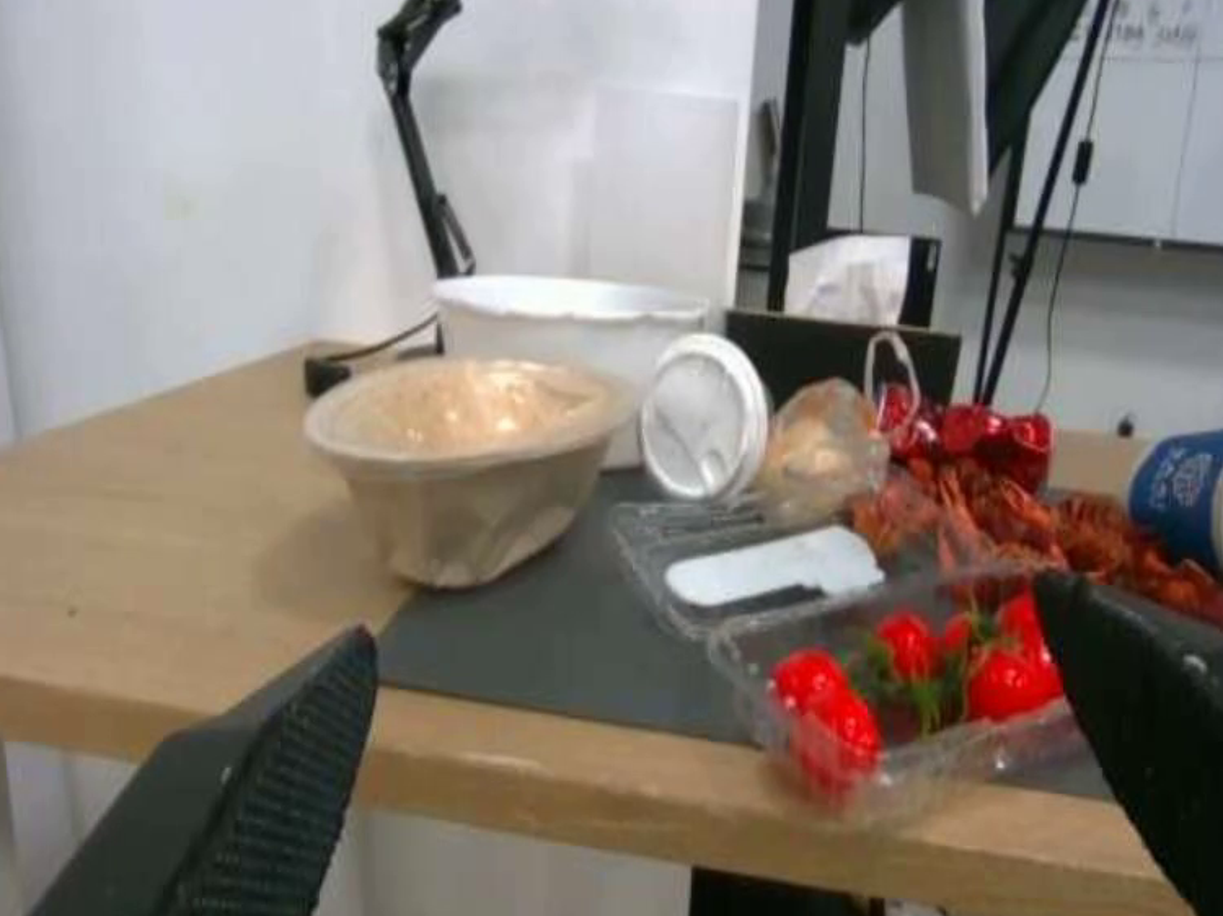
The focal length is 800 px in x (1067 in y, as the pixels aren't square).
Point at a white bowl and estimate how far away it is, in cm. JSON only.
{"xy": [467, 458], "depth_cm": 33.1}
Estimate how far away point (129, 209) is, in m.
0.893
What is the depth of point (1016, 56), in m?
1.226
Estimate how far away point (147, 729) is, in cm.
29.2
